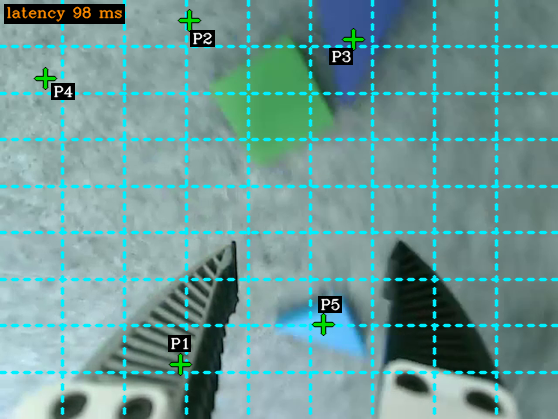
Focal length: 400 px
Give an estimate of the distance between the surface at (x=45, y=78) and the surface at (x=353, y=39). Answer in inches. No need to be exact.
As the crow flies, the surface at (x=45, y=78) to the surface at (x=353, y=39) is 5 in.
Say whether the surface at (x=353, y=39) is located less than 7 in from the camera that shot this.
Yes.
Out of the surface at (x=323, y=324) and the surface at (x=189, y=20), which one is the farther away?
Seen from the camera, of the surface at (x=323, y=324) and the surface at (x=189, y=20) the further one is the surface at (x=323, y=324).
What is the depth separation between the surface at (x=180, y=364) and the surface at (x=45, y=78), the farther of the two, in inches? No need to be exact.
The surface at (x=45, y=78) is farther from the camera than the surface at (x=180, y=364) by 3 in.
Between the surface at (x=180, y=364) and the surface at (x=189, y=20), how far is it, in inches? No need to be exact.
A straight line from the surface at (x=189, y=20) to the surface at (x=180, y=364) would be 5 in long.
